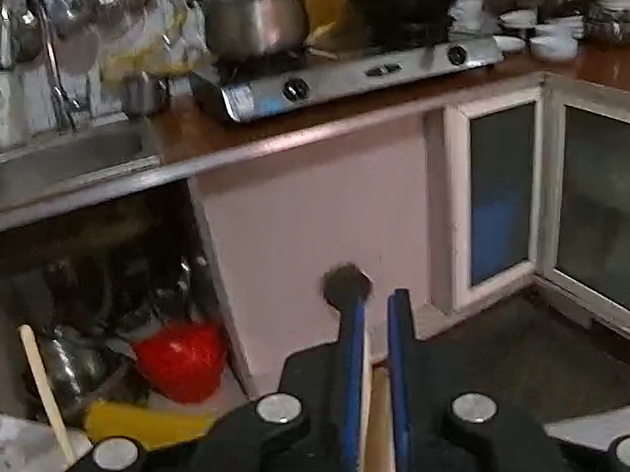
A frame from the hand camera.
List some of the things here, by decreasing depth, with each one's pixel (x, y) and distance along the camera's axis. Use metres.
1. white bowl: [552, 47]; 1.422 m
2. gas stove: [240, 93]; 1.008 m

